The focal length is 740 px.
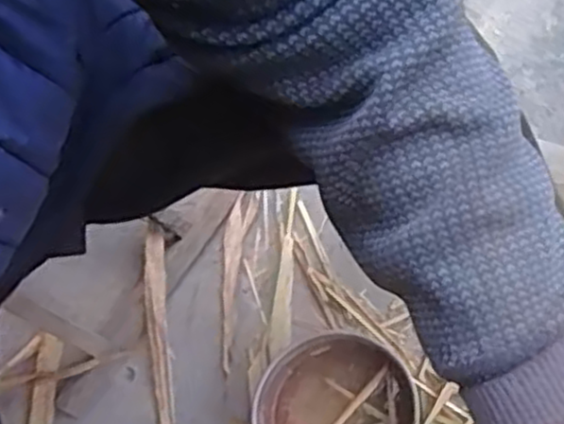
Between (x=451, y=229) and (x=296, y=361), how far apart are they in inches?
20.94

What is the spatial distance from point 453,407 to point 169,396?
1.017ft

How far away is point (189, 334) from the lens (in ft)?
2.856

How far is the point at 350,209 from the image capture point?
334 millimetres

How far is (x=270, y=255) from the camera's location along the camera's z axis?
2.888ft

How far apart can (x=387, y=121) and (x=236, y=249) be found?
1.994 feet

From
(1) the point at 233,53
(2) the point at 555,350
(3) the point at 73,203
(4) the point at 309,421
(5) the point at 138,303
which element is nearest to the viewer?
(2) the point at 555,350

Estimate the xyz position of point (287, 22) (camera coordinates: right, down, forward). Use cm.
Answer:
(0.4, -7.3, 29.6)

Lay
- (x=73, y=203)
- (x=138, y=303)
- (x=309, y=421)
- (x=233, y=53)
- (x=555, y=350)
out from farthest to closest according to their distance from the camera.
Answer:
(x=138, y=303) > (x=309, y=421) > (x=73, y=203) > (x=233, y=53) > (x=555, y=350)

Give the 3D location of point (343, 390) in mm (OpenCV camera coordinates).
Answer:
(66, 188, 782)

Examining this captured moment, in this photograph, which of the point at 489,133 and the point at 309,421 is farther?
the point at 309,421

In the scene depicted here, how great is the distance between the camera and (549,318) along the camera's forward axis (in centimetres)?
28.3

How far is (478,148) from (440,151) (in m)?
0.016

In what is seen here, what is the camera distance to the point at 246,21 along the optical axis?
29.7 centimetres

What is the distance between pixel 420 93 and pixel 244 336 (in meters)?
0.589

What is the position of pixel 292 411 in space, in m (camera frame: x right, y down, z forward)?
(0.013, 0.211, 0.794)

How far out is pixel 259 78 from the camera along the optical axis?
0.328 meters

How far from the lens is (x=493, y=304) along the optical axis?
28.9 cm

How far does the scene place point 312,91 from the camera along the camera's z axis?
1.042 feet

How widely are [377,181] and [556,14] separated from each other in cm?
70.6

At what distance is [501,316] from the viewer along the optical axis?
0.288m

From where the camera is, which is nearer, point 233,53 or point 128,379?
point 233,53

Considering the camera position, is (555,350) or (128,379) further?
(128,379)
